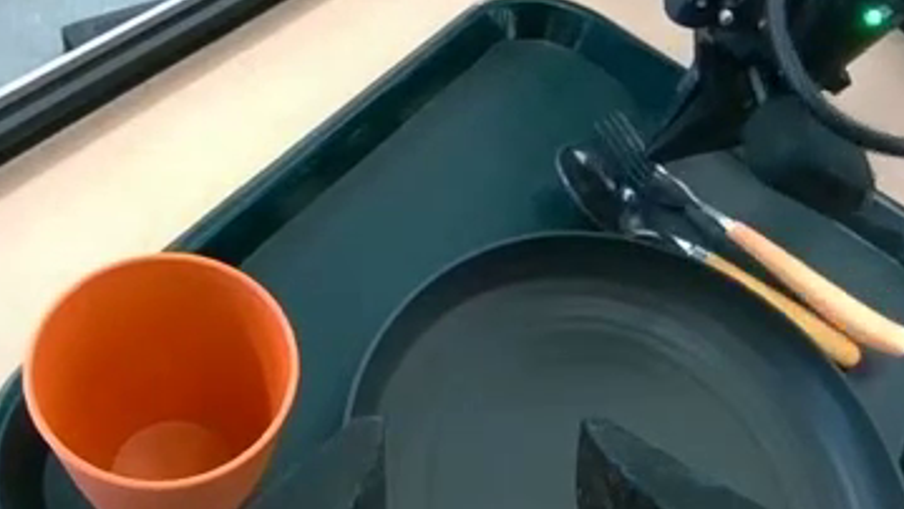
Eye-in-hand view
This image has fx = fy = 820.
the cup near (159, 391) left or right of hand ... Left
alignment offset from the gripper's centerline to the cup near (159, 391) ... Left: 4.5 in, down: 3.6 in
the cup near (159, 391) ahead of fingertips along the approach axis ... 8.2 in
